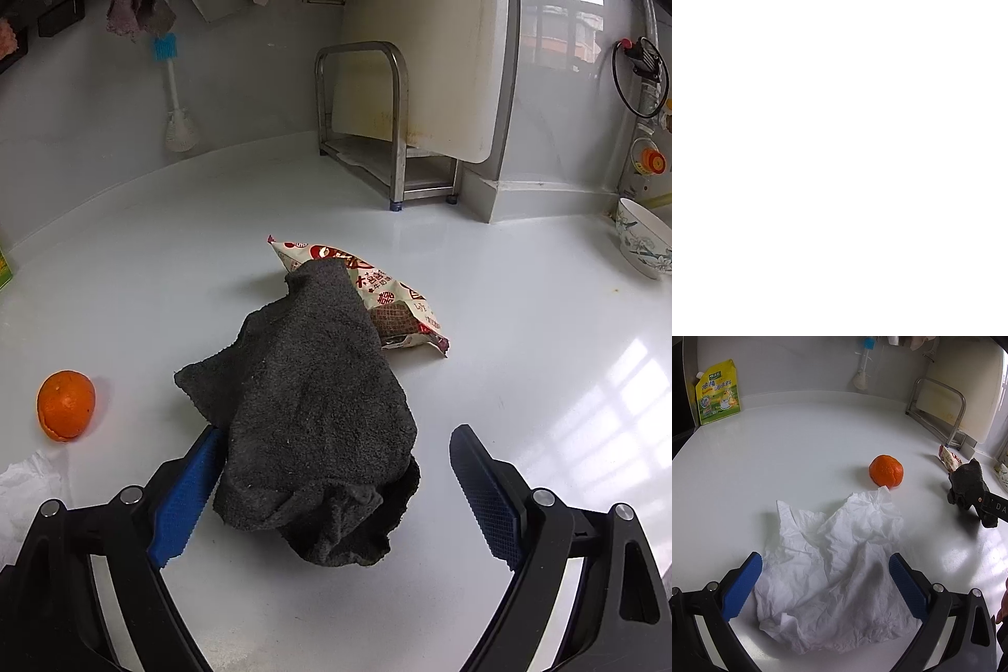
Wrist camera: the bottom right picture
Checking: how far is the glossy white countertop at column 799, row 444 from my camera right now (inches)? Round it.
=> 9 in
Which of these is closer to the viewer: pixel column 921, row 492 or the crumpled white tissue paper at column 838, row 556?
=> The crumpled white tissue paper at column 838, row 556
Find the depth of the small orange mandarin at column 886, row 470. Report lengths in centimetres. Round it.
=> 17 cm
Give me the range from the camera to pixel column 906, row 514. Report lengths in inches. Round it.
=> 7 in
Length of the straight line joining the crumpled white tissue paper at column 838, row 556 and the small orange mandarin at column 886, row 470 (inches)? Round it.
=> 4 in
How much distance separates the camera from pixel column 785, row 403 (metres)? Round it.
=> 0.36 m
